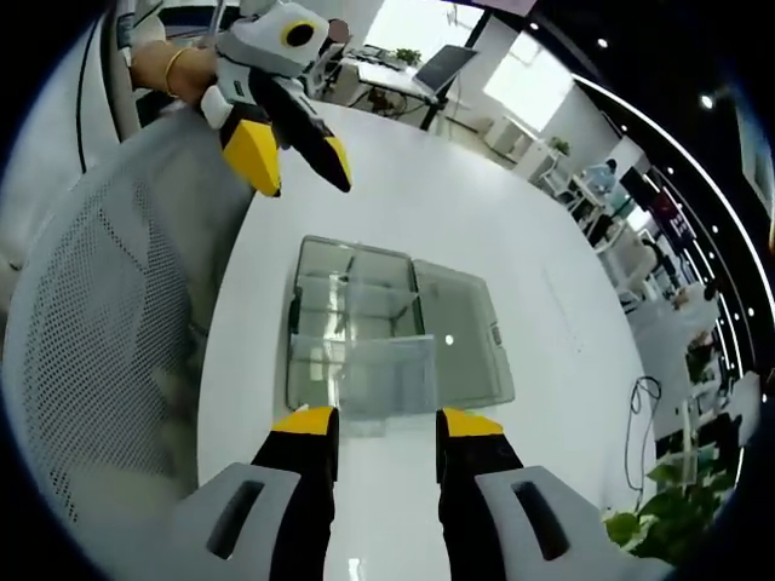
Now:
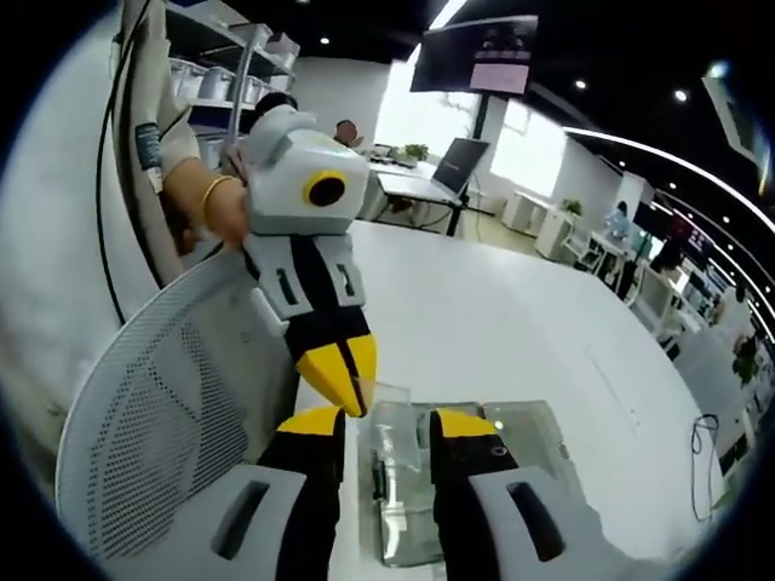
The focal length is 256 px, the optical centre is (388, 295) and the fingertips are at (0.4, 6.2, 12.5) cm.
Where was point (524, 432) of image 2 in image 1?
[457, 302]
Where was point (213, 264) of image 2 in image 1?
[171, 118]
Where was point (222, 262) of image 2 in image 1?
[178, 116]
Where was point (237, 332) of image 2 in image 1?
[185, 179]
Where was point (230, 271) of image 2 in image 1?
[184, 124]
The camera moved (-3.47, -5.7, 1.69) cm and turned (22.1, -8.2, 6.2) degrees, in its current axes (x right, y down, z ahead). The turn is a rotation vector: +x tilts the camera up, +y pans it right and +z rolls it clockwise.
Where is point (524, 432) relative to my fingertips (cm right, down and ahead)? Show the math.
Same point in image 1: (457, 302)
Lens distortion: too large to triangulate
Depth ≈ 23.5 cm
Right of the camera ≈ 15.8 cm
Down from the camera ≈ 15.9 cm
From the fingertips = (right, down, depth) − fingertips = (15.8, 15.9, 23.5) − (0.4, 6.2, 12.5) = (15.4, 9.7, 11.0) cm
Between the fingers? no
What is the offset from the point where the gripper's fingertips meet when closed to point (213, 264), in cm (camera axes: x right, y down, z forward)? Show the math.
Same point in image 1: (171, 118)
Lens distortion: too large to triangulate
Depth ≈ 19.5 cm
Right of the camera ≈ -16.1 cm
Down from the camera ≈ -2.9 cm
From the fingertips = (right, down, depth) − fingertips = (-16.1, -2.9, 19.5) − (0.4, 6.2, 12.5) = (-16.5, -9.1, 7.0) cm
Between the fingers? no
